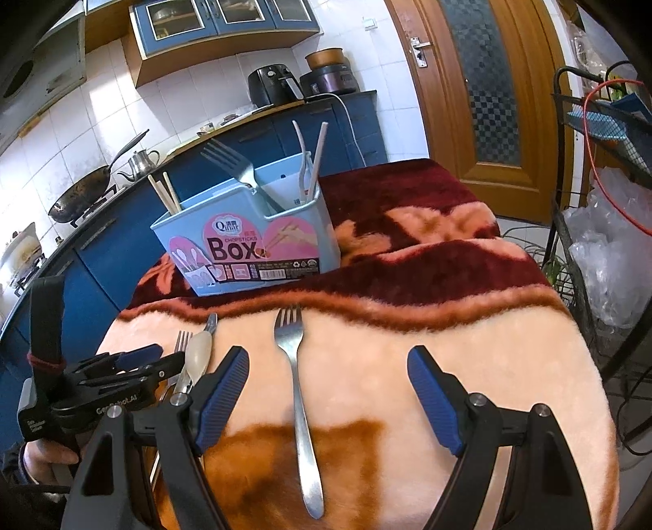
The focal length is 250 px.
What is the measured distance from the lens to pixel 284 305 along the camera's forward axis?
0.221m

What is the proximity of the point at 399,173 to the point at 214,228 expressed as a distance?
1.063ft

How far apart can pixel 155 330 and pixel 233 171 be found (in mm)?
212

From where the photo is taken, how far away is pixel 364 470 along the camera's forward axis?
0.333ft

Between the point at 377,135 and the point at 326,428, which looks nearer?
the point at 326,428

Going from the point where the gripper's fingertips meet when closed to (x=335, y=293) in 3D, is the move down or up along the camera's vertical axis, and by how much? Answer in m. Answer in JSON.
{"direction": "up", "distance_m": 0.027}

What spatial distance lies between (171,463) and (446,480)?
4.62 inches

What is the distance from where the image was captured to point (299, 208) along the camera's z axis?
20.3 cm

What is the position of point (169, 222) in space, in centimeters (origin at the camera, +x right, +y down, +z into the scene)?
(-16.1, -6.2, 21.4)

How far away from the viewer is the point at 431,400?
8.2cm

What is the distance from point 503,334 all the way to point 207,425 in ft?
0.555

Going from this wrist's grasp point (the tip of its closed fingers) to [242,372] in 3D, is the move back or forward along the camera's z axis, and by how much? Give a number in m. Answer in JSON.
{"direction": "back", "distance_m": 0.023}

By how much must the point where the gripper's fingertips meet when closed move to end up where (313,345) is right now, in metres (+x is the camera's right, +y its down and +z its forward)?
(-0.010, 0.009, 0.048)

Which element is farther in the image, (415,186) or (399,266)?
(415,186)

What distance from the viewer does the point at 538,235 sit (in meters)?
0.961

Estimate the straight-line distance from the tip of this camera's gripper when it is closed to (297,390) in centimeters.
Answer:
4.5

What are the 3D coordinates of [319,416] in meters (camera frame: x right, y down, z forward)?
(-0.004, 0.080, 0.135)

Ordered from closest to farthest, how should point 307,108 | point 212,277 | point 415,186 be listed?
point 212,277 < point 415,186 < point 307,108

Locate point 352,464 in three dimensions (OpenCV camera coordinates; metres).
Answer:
(0.014, 0.095, 0.106)

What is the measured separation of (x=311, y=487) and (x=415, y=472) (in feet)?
0.179

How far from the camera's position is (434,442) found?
0.102m

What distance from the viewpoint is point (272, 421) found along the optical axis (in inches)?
5.48

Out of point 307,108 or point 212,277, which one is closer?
point 212,277

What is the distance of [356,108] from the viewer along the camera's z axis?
3.694ft

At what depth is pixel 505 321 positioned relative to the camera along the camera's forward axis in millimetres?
138

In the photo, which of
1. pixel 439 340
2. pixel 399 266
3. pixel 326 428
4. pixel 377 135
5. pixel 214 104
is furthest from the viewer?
pixel 377 135

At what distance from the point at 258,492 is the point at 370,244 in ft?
0.825
